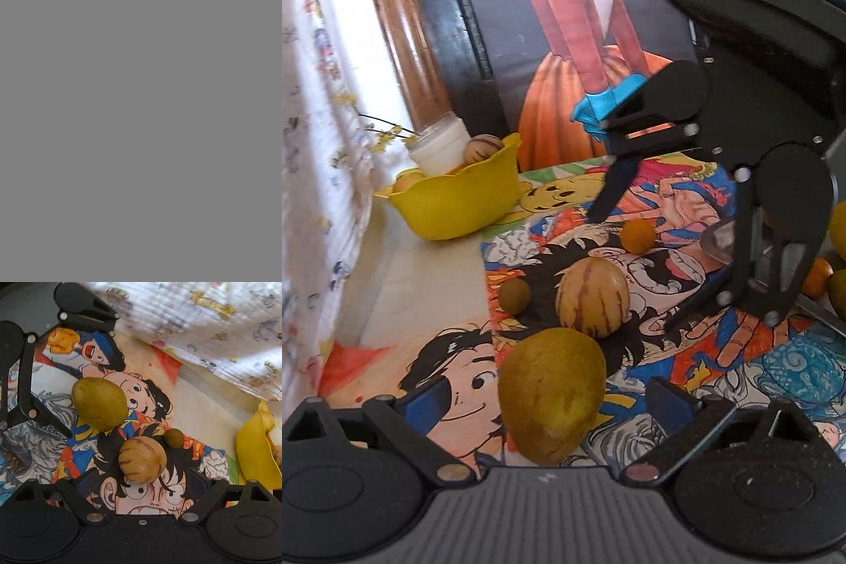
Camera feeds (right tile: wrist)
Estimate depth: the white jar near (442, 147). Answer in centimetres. ~34.8cm
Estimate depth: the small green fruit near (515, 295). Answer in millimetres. ~251mm
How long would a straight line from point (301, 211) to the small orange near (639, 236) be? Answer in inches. ~11.8in
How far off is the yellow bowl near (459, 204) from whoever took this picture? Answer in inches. ~14.4in
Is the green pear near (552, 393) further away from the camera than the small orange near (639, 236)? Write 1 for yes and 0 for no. 0
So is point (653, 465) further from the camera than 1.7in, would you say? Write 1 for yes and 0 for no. 1
